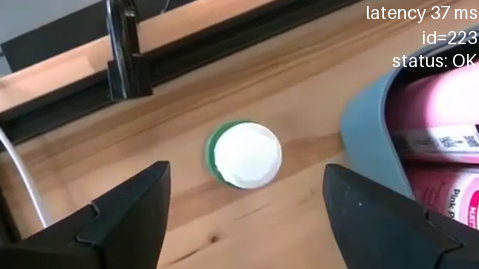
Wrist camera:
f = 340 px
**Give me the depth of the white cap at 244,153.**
13.4 centimetres

